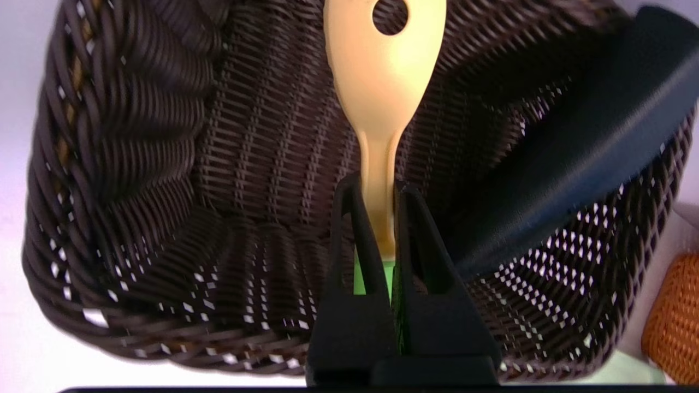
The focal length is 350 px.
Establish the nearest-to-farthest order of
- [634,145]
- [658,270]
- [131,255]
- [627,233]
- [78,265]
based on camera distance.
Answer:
1. [78,265]
2. [131,255]
3. [634,145]
4. [627,233]
5. [658,270]

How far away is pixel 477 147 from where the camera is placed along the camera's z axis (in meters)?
0.266

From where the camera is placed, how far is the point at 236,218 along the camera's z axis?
0.673 ft

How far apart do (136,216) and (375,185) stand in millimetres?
90

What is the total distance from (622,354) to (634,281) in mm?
246

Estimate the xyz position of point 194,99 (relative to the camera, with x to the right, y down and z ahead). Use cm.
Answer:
(-7.8, -5.0, 17.7)

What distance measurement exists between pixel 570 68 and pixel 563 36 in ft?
0.090

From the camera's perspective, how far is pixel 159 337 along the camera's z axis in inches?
4.11

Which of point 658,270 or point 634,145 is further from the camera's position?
point 658,270

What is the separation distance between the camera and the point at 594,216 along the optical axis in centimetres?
23.4

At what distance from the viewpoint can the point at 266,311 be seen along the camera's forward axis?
5.32 inches

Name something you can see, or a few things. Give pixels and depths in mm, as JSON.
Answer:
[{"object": "spoon", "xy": [385, 83], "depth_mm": 111}]

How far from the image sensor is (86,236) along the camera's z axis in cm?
10.3

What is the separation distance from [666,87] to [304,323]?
18.5cm

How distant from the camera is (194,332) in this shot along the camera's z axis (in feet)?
0.357

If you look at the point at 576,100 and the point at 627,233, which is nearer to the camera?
the point at 576,100

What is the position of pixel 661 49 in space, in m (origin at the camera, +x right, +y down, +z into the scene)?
(0.137, -0.065, 0.153)

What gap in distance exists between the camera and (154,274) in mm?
126
